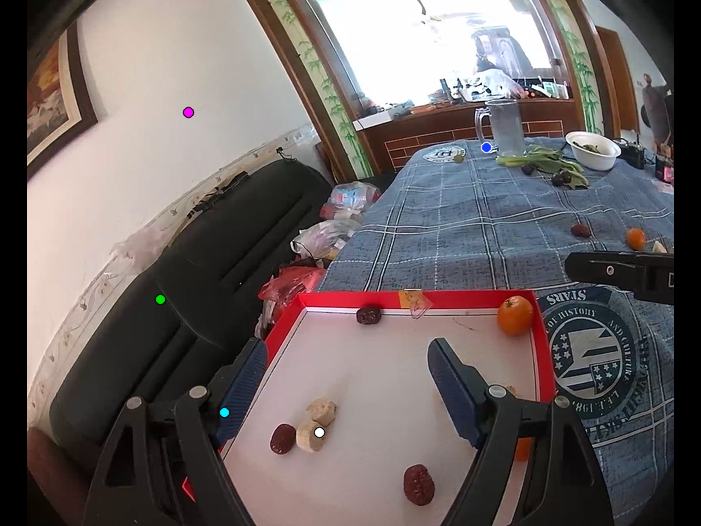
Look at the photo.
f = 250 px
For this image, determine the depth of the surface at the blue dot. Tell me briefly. The surface at the blue dot sits about 0.445m away.
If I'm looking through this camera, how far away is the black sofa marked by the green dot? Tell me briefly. 0.664m from the camera.
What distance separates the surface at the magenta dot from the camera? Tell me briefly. Roughly 0.851m.
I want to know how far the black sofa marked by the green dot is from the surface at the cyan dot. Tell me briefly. roughly 0.843m
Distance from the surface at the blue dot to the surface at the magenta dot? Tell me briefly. ~1.278m
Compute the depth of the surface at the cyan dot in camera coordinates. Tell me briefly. Looks like 0.064m.
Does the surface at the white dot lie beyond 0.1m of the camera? yes
